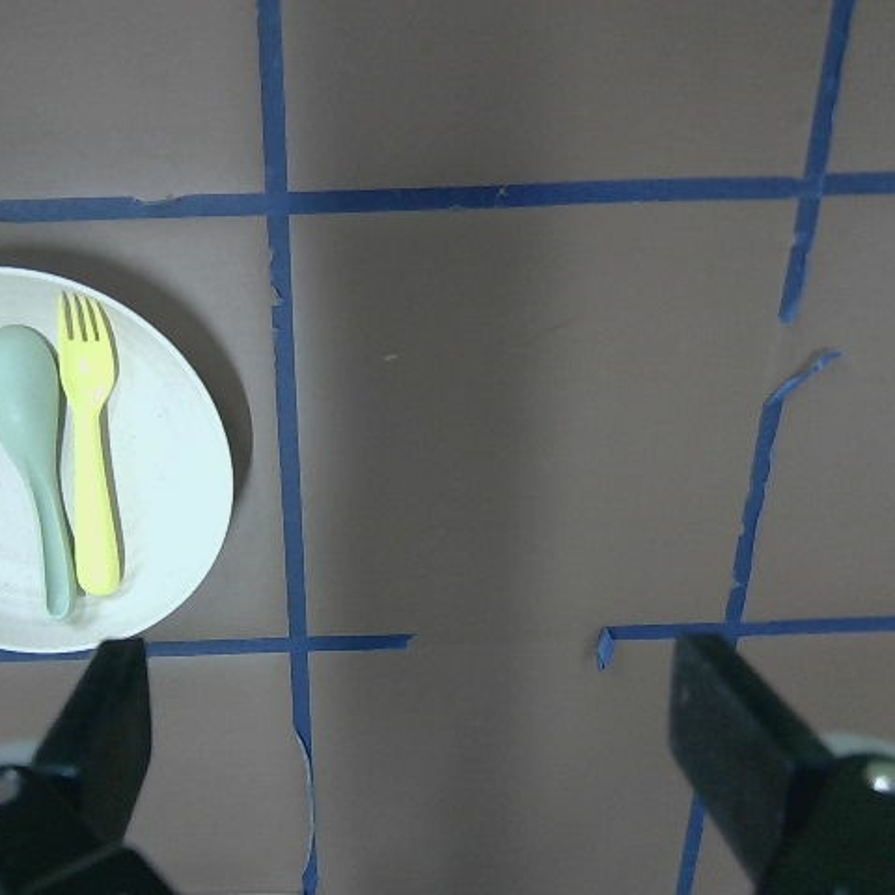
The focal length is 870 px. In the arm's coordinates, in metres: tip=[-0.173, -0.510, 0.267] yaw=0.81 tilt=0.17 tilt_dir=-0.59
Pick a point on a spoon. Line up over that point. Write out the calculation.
Spoon: pixel (21, 386)
Spot straight below the gripper: (363, 319)
Offset right in the image ≈ -0.163 m
Offset up in the image ≈ -0.027 m
Image right, in the arm's axes = (cos(yaw), sin(yaw)) = (cos(0.81), sin(0.81)) = (0.689, 0.724)
Image up, in the arm's axes = (-sin(yaw), cos(yaw)) = (-0.724, 0.689)
Move = offset right · image right + offset up · image up = -0.163 · (0.689, 0.724) + (-0.027) · (-0.724, 0.689) = (-0.093, -0.137) m
New position = tip + move = (-0.173, -0.510) + (-0.093, -0.137) = (-0.266, -0.647) m
Distance to move = √((-0.093)² + (-0.137)²) = 0.166 m
Lined up to begin with (within 0.02 m)? 0.166 ≥ 0.02, so no
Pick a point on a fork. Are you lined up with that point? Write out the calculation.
Fork: pixel (82, 327)
Spot straight below the gripper: (363, 319)
Offset right in the image ≈ -0.128 m
Offset up in the image ≈ 0.002 m
Image right, in the arm's axes = (cos(yaw), sin(yaw)) = (cos(0.81), sin(0.81)) = (0.689, 0.724)
Image up, in the arm's axes = (-sin(yaw), cos(yaw)) = (-0.724, 0.689)
Move = offset right · image right + offset up · image up = -0.128 · (0.689, 0.724) + 0.002 · (-0.724, 0.689) = (-0.090, -0.091) m
New position = tip + move = (-0.173, -0.510) + (-0.090, -0.091) = (-0.263, -0.601) m
Distance to move = √((-0.090)² + (-0.091)²) = 0.128 m
Lined up (within 0.02 m)? 0.128 ≥ 0.02, so no
